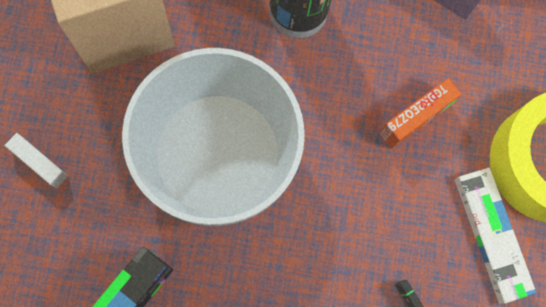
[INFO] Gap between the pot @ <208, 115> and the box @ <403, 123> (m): 0.082 m
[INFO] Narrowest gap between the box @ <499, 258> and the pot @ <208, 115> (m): 0.153 m
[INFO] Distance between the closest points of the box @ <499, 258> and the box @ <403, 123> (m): 0.057 m
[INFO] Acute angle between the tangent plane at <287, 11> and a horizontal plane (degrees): 90°
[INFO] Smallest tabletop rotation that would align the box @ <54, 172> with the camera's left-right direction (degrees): 39°
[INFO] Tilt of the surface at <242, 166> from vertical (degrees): 90°
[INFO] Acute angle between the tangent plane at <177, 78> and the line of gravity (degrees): 9°
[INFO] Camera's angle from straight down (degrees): 13°
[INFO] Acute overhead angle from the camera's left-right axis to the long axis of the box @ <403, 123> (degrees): 37°
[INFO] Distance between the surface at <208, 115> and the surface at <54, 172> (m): 0.148 m
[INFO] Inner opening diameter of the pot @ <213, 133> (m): 0.139 m
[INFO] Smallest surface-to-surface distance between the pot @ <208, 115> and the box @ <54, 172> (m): 0.070 m
